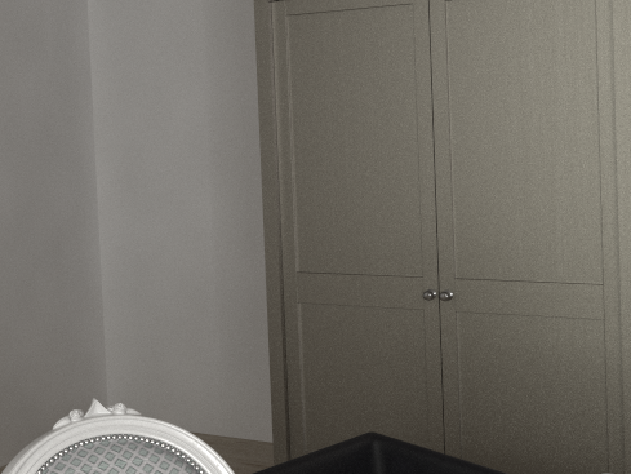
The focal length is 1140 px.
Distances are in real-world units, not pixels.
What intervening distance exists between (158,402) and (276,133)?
140cm

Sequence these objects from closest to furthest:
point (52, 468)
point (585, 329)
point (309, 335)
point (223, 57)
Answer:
point (52, 468) < point (585, 329) < point (309, 335) < point (223, 57)

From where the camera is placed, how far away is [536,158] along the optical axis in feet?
9.98

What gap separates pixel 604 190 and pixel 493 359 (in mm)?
545

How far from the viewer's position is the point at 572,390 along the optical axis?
308 cm

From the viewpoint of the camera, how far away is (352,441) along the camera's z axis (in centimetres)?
204

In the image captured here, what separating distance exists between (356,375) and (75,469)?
2.04 meters

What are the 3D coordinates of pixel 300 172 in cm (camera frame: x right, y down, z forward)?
(-5, -19, 335)

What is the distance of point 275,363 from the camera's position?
3.42 m

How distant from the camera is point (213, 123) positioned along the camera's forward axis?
4.04 meters

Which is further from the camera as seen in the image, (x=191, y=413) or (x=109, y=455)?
(x=191, y=413)

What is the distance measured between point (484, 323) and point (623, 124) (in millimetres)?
644

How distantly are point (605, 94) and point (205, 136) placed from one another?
158cm

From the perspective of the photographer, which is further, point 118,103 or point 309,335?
point 118,103

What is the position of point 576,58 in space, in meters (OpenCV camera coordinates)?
(0.66, -0.45, 2.96)

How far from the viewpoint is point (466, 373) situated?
3.20m

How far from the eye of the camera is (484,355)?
125 inches

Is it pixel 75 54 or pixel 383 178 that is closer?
pixel 383 178

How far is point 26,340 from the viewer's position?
396 centimetres

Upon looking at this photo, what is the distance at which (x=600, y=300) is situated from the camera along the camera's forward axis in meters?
3.01

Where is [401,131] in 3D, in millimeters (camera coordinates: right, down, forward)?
(237, -293, 3193)

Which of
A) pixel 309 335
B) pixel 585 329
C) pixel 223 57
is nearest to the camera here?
pixel 585 329

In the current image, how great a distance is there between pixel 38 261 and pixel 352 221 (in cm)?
131
